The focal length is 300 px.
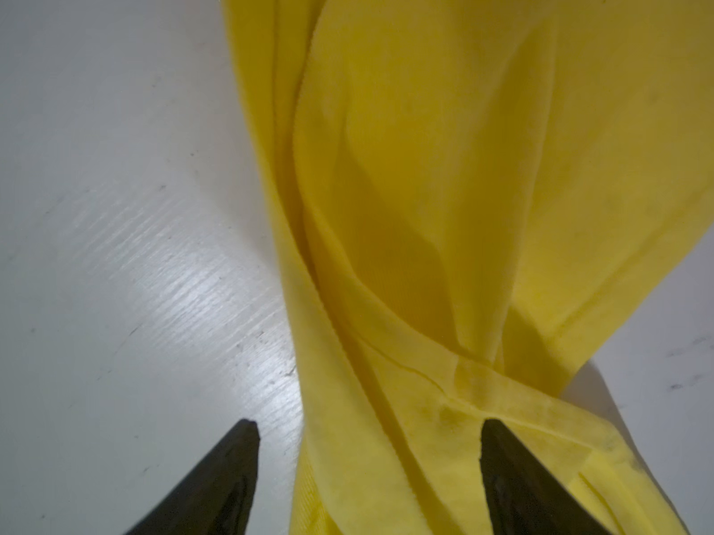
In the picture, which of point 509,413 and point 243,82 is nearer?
point 243,82

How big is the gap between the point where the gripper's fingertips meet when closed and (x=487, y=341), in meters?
0.074

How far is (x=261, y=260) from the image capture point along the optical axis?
127 millimetres

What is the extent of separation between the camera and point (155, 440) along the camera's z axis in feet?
0.484

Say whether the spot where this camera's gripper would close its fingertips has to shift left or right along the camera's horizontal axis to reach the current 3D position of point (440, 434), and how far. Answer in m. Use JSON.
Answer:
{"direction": "right", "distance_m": 0.035}

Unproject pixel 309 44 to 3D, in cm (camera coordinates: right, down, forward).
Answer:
(-1.6, -7.1, 10.3)

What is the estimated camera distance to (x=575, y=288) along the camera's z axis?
0.463 ft

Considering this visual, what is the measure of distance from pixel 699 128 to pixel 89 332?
0.276 m

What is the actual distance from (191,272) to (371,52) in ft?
0.347

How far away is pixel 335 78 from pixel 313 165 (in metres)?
0.029

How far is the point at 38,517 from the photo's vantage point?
0.154 meters

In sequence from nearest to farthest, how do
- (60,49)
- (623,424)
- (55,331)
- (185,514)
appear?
(185,514)
(60,49)
(55,331)
(623,424)

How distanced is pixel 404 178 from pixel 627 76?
10.0 centimetres

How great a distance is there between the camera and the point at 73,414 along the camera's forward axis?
0.140 meters

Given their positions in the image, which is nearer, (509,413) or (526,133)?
(526,133)

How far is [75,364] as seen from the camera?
0.133 m

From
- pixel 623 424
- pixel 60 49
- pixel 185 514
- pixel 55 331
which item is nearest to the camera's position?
pixel 185 514

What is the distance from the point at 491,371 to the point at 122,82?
7.14 inches

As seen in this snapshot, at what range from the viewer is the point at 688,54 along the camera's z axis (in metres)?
0.116

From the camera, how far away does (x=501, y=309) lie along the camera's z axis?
0.445ft

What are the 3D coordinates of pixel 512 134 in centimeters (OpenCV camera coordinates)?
(6.3, -5.0, 11.7)

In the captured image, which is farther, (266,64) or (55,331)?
(55,331)

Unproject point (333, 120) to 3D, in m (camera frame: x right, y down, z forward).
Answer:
(-0.008, -0.050, 0.110)

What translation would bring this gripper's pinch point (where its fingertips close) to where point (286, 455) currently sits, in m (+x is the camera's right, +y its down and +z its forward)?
(-0.040, 0.041, 0.063)

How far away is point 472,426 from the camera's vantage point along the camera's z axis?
13.8 cm

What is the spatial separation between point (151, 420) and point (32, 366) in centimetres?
5.0

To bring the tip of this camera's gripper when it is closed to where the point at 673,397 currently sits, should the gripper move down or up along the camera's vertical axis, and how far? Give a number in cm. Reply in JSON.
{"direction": "down", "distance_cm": 2.2}
